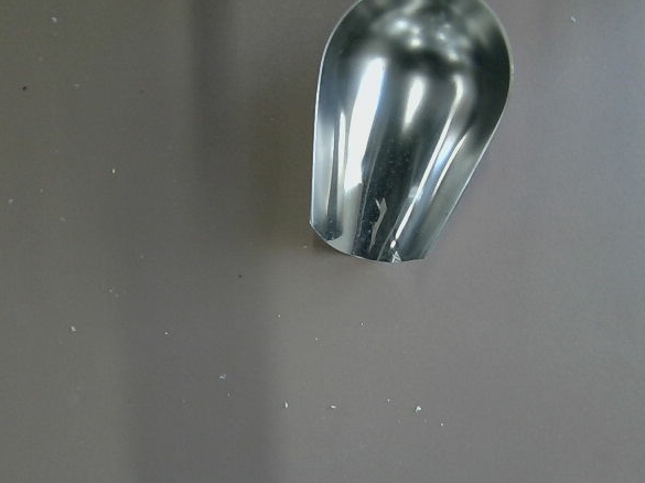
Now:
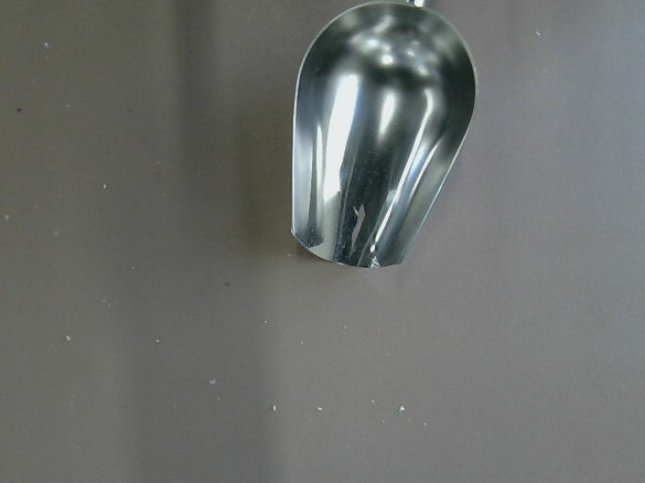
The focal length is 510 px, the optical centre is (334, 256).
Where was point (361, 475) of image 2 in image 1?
[374, 476]
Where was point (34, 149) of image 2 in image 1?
[40, 130]
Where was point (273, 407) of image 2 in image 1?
[285, 404]
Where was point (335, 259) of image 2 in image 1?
[354, 253]
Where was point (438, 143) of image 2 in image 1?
[467, 133]
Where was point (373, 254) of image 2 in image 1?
[394, 248]
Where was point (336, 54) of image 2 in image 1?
[362, 36]
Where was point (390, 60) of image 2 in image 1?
[419, 43]
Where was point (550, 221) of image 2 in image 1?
[579, 217]
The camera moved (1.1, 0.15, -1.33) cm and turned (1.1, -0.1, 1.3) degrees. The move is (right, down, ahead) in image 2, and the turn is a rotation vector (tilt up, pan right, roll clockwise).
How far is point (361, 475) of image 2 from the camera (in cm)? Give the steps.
Match in image 1: (374, 476)
Lens distortion: small
Corrected for the turn = (374, 476) rotated by (-1.1, 0.1, -1.3) degrees = (380, 487)
Shift in x = 380 − 361 = 19 px
Pixels from centre = 380 − 334 = 46 px
Depth = (focal length × move right − pixels from centre × move ahead) / shift = (510 × 1.1 − 46 × (-1.33)) / 19 = (561 − (-61.18)) / 19 = 622.18 / 19 = 32.7 cm
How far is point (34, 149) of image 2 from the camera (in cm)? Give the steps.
Match in image 1: (40, 130)
Lens distortion: small
Corrected for the turn = (40, 130) rotated by (-1.1, 0.1, -1.3) degrees = (40, 147)
Shift in x = 40 − 34 = 6 px, too small to triangulate
Estimated depth ≈ 31.5 cm
